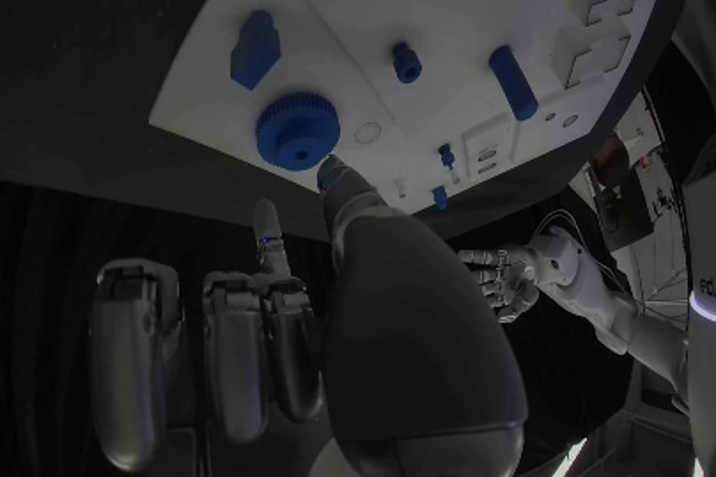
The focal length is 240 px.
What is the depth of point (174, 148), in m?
0.157
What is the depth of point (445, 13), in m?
0.088
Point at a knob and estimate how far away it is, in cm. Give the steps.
Position in the image: (298, 132)
Opposite edges: (266, 161), (327, 100)
Span in the image = √((327 − 266)² + (161 − 100)²) = 86 px
True span ≈ 5.7 cm
Distance = focal length × true span ÷ span in the image = 240 × 5.7 ÷ 86 = 15.9 cm
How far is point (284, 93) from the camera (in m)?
0.138
